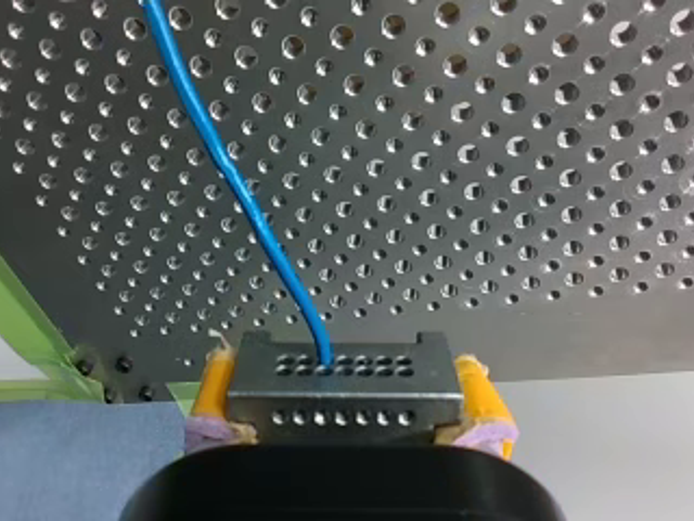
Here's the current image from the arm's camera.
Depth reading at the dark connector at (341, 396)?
10.7 centimetres
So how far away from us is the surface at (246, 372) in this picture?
11.2 centimetres
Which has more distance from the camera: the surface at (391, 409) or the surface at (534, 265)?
The surface at (534, 265)
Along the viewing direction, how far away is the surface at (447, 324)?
35.4 centimetres
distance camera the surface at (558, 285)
32.6 centimetres
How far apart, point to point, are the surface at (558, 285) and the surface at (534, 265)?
1.8 centimetres
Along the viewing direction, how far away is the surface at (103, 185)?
31.6 centimetres
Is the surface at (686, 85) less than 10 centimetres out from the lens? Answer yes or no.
No
